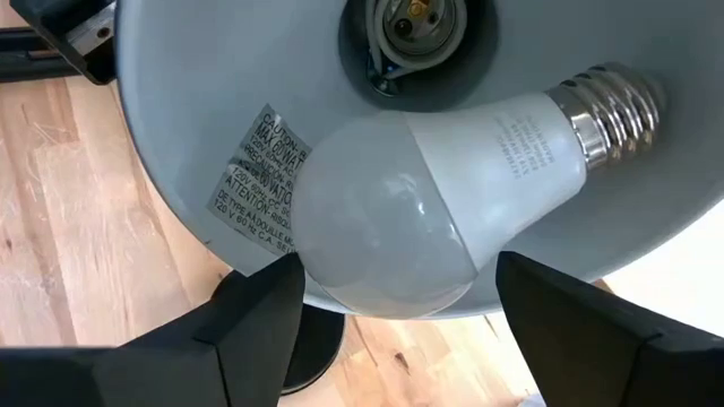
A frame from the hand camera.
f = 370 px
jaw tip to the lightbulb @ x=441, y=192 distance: 31 mm
